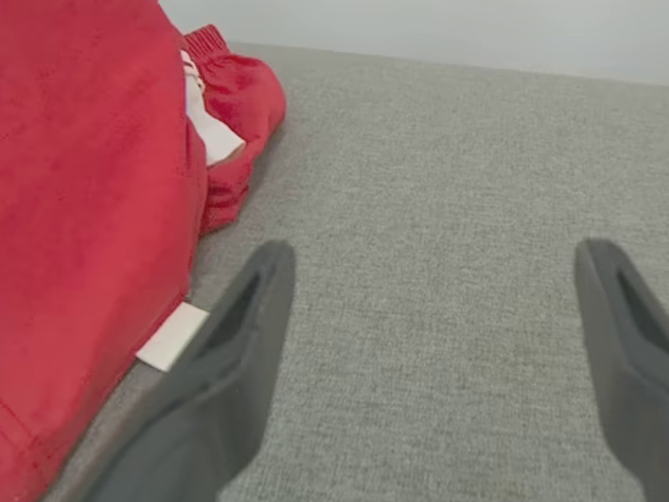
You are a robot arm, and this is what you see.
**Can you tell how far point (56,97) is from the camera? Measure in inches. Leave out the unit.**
10.1

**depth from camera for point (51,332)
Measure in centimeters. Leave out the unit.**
22.9

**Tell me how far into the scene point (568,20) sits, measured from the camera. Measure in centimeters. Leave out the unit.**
57.4

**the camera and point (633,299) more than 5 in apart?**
no

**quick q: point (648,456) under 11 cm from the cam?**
yes

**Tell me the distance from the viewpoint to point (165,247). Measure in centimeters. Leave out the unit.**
24.4

